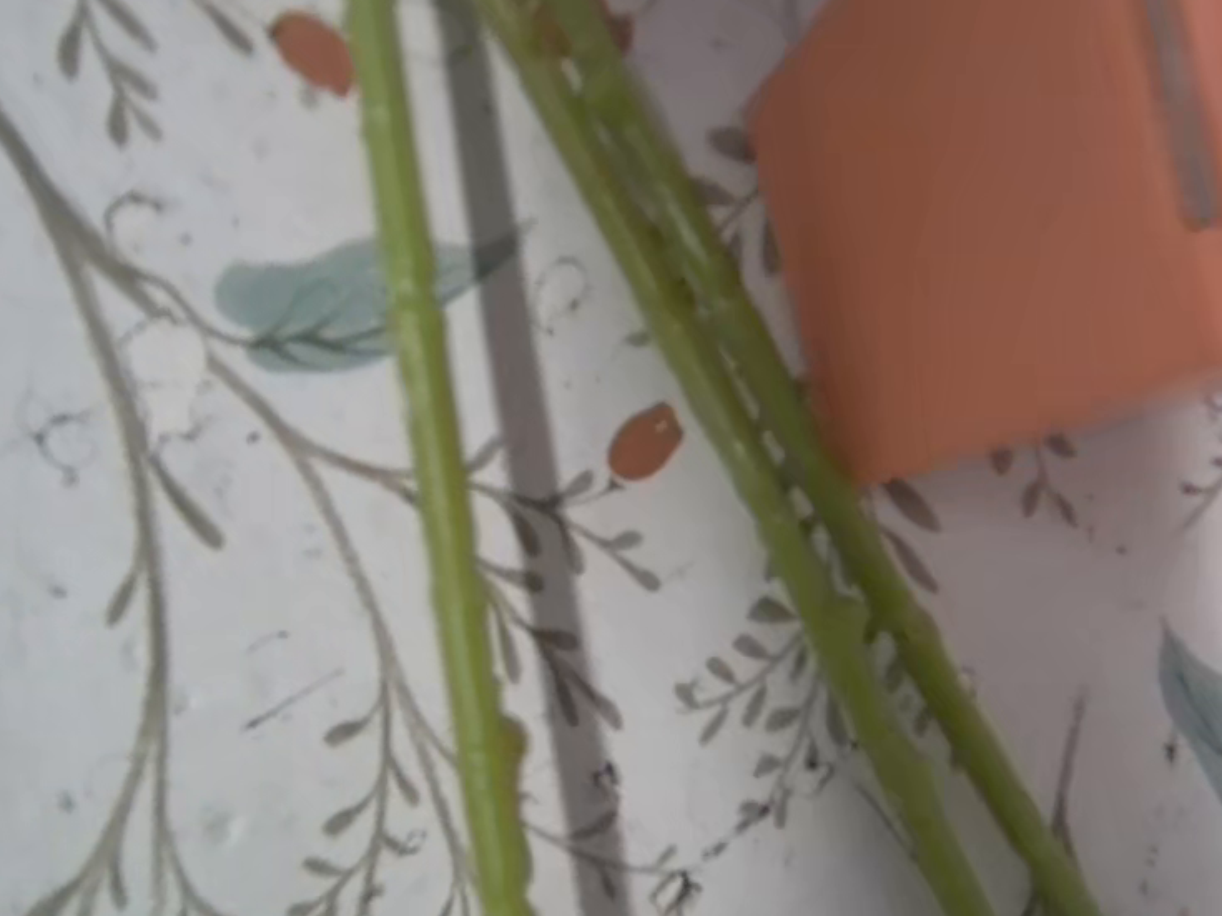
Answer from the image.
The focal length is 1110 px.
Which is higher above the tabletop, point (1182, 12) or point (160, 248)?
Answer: Point (1182, 12).
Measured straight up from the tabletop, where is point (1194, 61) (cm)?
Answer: Approx. 5.7 cm.
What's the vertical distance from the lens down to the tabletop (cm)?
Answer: Approx. 11.4 cm.
